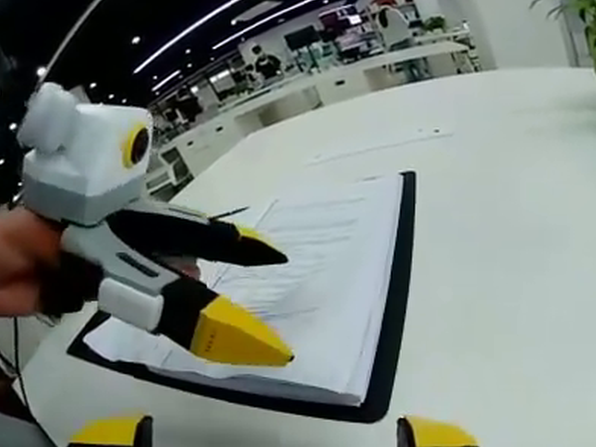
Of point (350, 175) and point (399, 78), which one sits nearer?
point (350, 175)

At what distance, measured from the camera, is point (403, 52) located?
8.085 ft

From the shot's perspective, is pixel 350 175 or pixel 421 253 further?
pixel 350 175

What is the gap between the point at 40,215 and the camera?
145 mm

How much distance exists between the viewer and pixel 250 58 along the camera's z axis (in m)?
5.450

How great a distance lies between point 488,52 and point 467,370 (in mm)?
2885

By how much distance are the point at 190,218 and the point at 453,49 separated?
8.183ft

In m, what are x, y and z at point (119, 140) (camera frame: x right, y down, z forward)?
(-0.094, -0.049, 0.152)

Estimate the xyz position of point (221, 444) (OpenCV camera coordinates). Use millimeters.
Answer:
(-50, 147, 174)

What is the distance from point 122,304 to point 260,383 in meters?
0.112

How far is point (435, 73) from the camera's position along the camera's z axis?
414.8 centimetres

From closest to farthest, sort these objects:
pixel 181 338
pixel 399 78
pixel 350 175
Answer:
1. pixel 181 338
2. pixel 350 175
3. pixel 399 78

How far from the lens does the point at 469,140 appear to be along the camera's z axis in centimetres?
42.7

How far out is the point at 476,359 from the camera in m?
0.161

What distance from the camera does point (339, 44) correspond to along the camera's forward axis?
4.643m

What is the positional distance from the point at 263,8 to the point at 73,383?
21.139ft

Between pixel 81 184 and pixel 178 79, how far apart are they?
6.151 m

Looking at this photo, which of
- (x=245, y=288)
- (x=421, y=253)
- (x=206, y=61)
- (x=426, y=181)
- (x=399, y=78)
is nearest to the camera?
(x=421, y=253)

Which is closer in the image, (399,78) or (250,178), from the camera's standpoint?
(250,178)

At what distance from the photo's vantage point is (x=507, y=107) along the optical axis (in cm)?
50.4

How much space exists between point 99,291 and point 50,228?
0.187 feet

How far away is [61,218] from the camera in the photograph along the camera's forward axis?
0.464 feet

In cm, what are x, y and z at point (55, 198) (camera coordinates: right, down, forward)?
(-12.8, -2.0, 13.7)
